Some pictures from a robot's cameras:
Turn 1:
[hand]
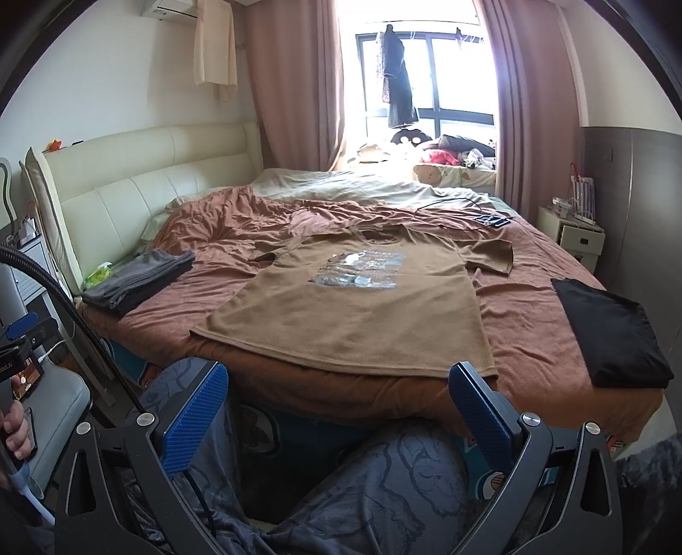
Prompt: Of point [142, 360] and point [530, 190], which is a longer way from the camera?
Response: point [530, 190]

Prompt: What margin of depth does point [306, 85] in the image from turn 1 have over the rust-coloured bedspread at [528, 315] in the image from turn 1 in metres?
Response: 1.251

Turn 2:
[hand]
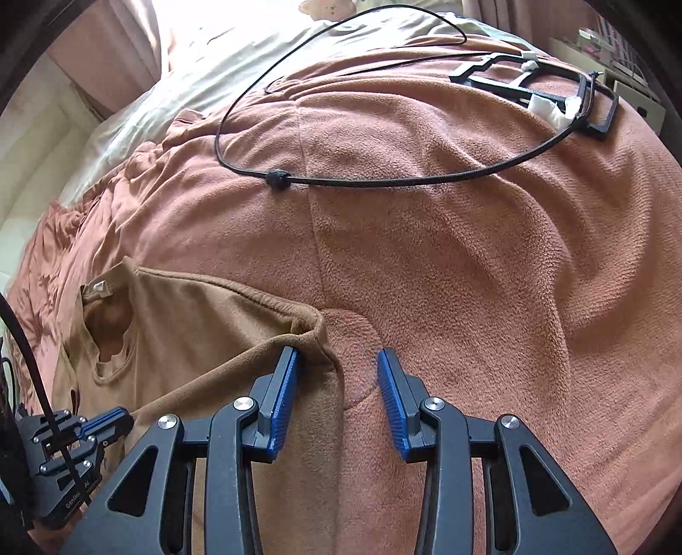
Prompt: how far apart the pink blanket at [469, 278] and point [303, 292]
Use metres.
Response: 0.086

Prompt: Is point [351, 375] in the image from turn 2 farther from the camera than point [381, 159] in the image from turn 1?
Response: No

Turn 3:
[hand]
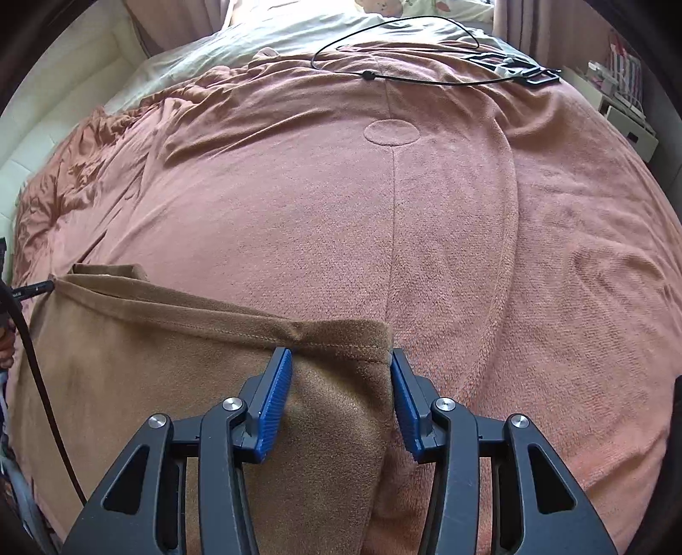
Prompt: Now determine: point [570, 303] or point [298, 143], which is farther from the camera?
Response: point [298, 143]

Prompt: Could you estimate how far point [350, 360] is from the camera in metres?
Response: 0.110

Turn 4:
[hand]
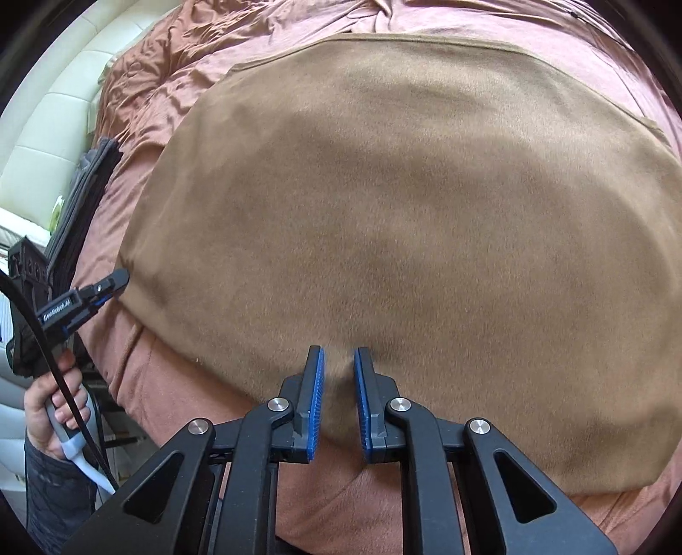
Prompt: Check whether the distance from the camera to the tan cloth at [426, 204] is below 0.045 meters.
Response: No

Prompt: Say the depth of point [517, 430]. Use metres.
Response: 0.087

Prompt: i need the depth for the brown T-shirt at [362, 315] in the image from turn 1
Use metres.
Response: 0.484

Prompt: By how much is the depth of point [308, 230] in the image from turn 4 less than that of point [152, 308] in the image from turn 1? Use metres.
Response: 0.444

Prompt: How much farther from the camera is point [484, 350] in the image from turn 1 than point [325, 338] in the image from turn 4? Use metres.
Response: 0.246

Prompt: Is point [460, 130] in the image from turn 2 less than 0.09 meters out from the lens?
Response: No

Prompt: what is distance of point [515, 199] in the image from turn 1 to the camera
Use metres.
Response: 1.554

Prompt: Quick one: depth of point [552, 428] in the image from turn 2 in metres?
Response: 0.081

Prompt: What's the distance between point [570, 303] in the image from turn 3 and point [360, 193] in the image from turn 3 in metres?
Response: 0.153

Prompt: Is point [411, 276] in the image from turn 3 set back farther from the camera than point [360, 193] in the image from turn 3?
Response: No

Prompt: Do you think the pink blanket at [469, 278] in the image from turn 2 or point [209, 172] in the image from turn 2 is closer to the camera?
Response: pink blanket at [469, 278] in the image from turn 2

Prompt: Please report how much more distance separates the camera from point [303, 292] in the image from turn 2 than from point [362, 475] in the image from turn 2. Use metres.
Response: 0.035

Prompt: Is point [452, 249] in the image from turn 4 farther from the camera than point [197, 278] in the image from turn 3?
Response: No

